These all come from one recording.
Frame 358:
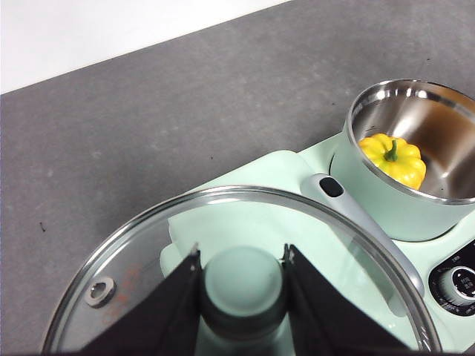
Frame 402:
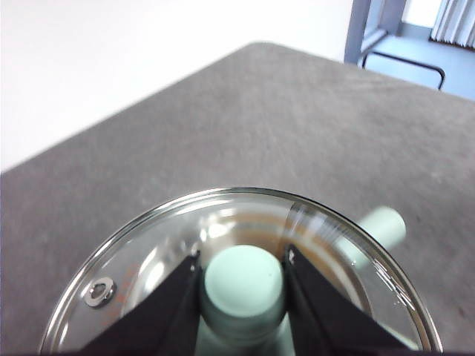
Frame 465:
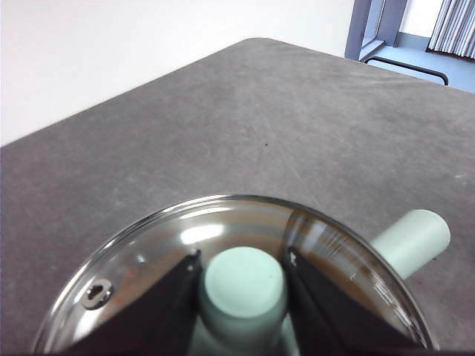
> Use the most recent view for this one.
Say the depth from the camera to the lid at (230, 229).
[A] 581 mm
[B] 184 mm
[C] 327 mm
[B]
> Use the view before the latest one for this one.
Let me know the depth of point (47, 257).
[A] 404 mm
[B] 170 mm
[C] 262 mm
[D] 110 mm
[A]
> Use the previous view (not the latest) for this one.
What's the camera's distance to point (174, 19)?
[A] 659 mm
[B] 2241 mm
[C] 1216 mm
[A]
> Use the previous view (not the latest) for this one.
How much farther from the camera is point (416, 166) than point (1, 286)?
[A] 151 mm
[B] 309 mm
[A]
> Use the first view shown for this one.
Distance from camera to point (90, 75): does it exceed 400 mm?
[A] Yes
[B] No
[A]
